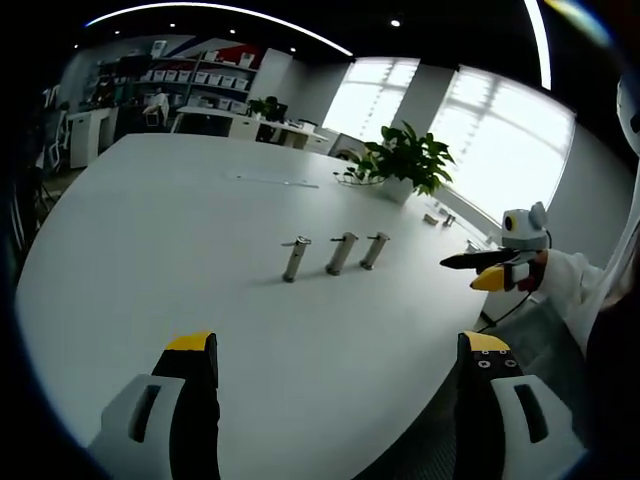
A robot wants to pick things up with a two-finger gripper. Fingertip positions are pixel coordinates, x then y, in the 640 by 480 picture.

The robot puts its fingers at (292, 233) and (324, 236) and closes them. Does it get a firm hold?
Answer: No

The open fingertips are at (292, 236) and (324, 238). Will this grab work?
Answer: No

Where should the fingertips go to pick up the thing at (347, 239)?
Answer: [[320, 252], [352, 253]]

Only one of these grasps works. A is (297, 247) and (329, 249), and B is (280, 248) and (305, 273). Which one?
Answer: B

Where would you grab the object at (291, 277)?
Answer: [[282, 249], [308, 270]]

